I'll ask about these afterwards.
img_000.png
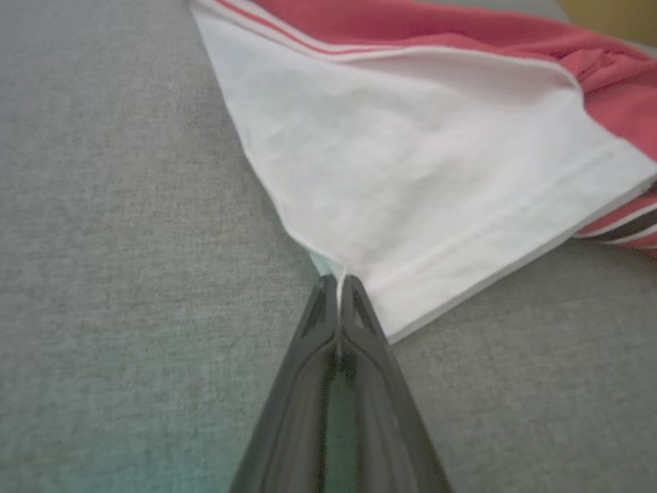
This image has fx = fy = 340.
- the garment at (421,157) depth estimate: 12.4 cm
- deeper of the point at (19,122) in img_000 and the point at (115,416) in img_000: the point at (19,122) in img_000
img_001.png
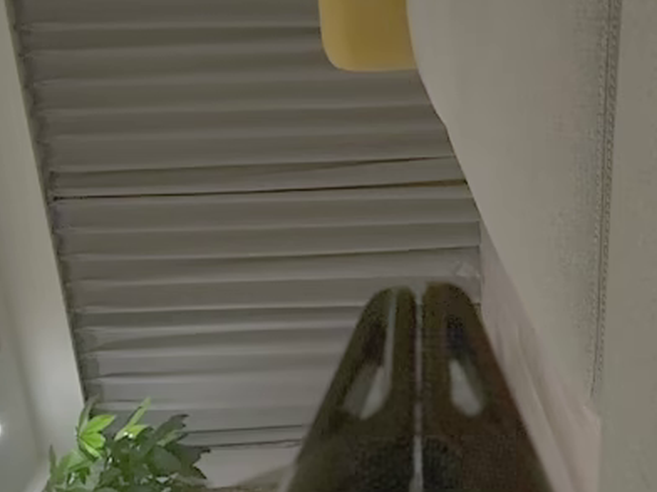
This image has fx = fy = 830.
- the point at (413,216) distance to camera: 395.5 cm
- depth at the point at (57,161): 399.2 cm
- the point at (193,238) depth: 406.6 cm
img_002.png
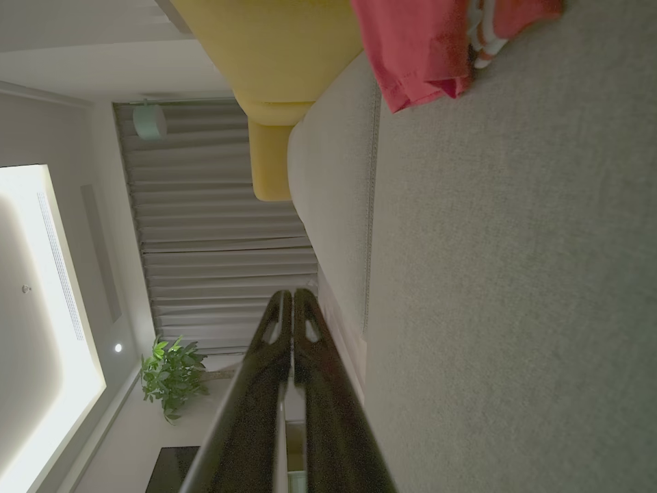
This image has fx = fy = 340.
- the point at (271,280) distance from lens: 397.0 cm
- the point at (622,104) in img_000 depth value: 15.9 cm
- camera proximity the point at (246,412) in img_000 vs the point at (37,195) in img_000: the point at (246,412) in img_000
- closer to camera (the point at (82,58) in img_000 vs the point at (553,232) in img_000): the point at (553,232) in img_000
